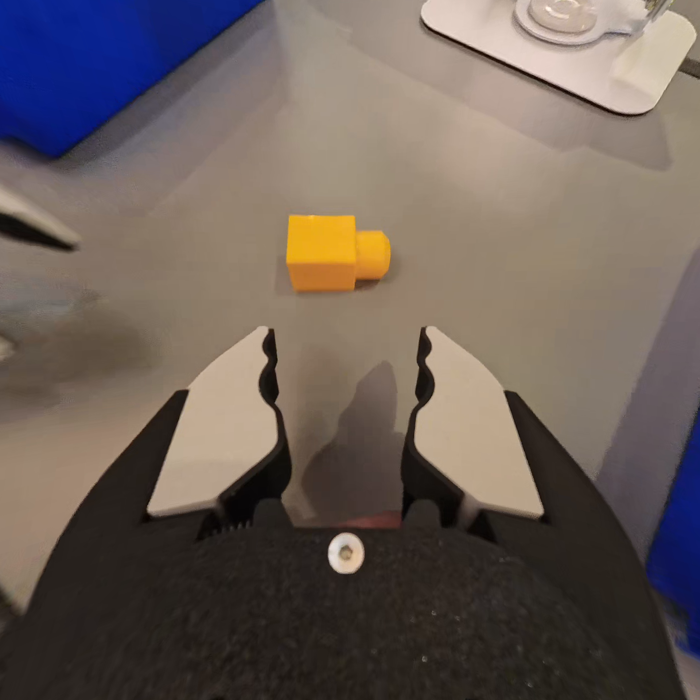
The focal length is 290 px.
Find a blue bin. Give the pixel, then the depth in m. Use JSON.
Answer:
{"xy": [94, 64], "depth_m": 0.203}

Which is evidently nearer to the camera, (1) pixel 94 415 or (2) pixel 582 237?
(1) pixel 94 415

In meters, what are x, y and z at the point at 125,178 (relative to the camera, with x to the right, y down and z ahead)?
(-0.162, -0.124, 0.213)

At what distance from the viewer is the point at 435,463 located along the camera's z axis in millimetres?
68

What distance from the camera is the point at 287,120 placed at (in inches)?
9.28

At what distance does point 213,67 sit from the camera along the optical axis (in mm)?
253

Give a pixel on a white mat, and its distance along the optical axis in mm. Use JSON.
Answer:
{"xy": [568, 75], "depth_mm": 254}

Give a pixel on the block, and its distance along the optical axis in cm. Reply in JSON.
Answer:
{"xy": [326, 253], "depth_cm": 16.0}

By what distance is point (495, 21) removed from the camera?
0.28 metres

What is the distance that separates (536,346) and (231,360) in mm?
174

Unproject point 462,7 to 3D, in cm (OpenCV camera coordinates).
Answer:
(10.9, -33.1, 28.3)

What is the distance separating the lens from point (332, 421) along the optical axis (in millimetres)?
163

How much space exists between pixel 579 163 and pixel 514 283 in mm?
128

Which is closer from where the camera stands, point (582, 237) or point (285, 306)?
point (285, 306)

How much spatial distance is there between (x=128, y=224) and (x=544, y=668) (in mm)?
271

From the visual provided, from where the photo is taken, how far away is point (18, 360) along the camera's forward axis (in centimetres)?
16.9

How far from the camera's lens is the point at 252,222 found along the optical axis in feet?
0.67

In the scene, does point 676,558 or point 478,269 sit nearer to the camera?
point 676,558

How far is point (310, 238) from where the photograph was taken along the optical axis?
0.16m

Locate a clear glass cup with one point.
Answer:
[560, 19]

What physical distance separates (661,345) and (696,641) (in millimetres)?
147
